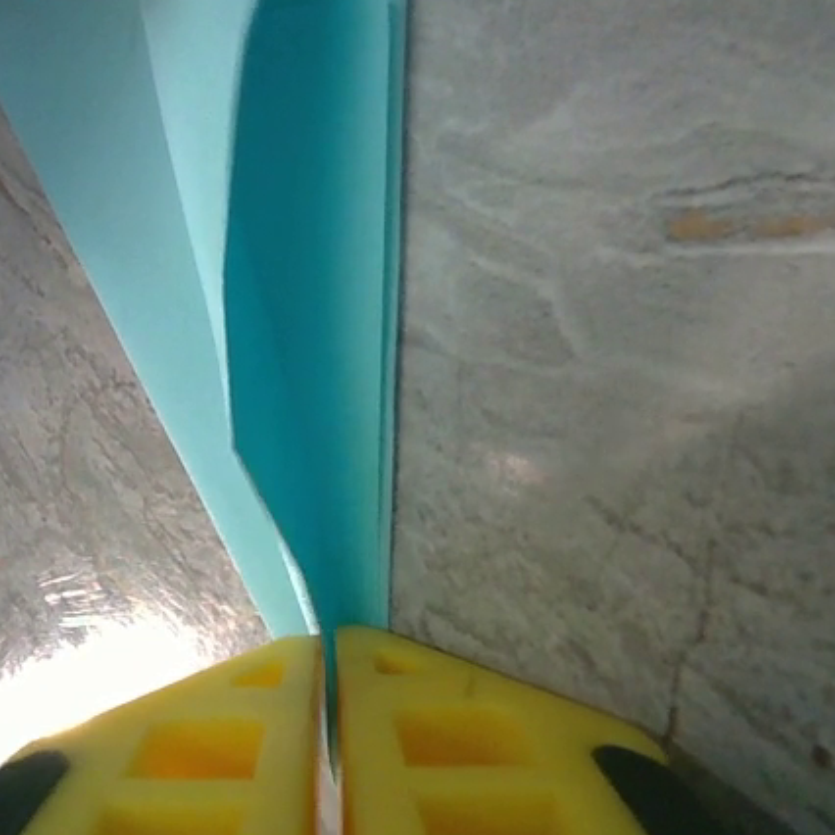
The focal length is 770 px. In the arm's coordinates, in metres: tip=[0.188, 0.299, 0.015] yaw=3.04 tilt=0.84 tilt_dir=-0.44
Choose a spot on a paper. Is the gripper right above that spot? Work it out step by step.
Paper: pixel (310, 261)
Going straight down, the gripper lands at: (353, 657)
Gap right in the picture ~ -0.004 m
Gap up in the picture ~ 0.049 m
Picture right, in the arm's axes = (cos(yaw), sin(yaw)) = (cos(3.04), sin(3.04)) = (-0.995, 0.101)
Picture up, in the arm's axes = (-sin(yaw), cos(yaw)) = (-0.101, -0.995)
Move = gap right * picture right + gap up * picture up = -0.004 * (-0.995, 0.101) + 0.049 * (-0.101, -0.995) = (-0.001, -0.049) m
Target = tip + move = (0.188, 0.299) + (-0.001, -0.049) = (0.187, 0.250) m
Length of the move = sqrt((-0.001)**2 + (-0.049)**2) = 0.049 m
Lined up (within 0.02 m)? 0.049 >= 0.02, so no
